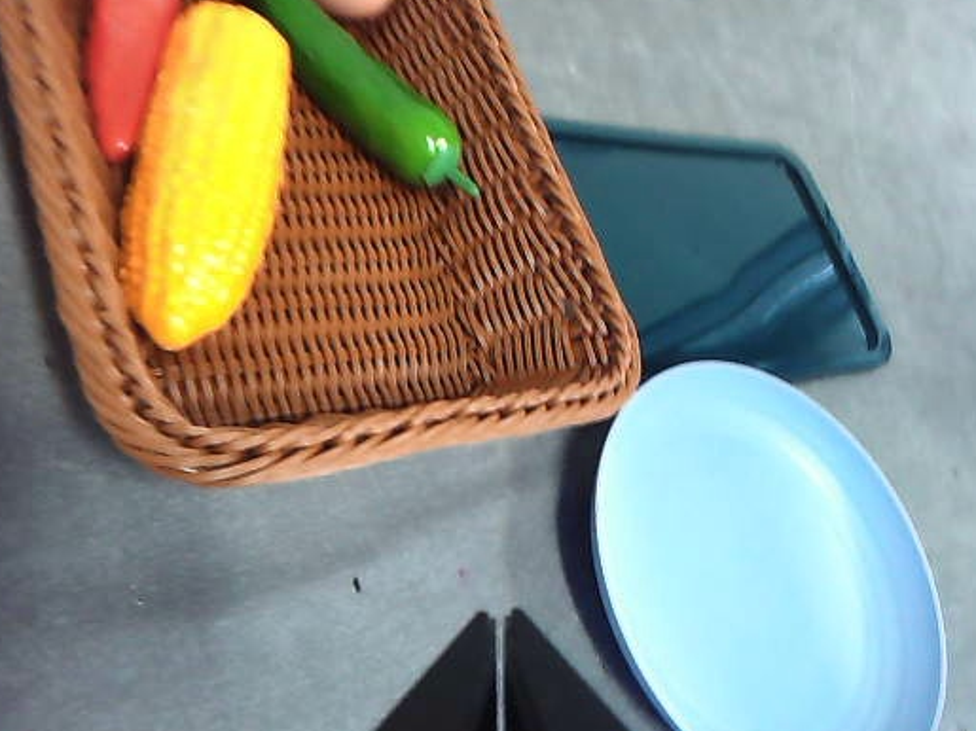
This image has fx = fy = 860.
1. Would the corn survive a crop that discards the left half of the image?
no
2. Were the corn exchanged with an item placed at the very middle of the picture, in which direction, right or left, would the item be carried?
left
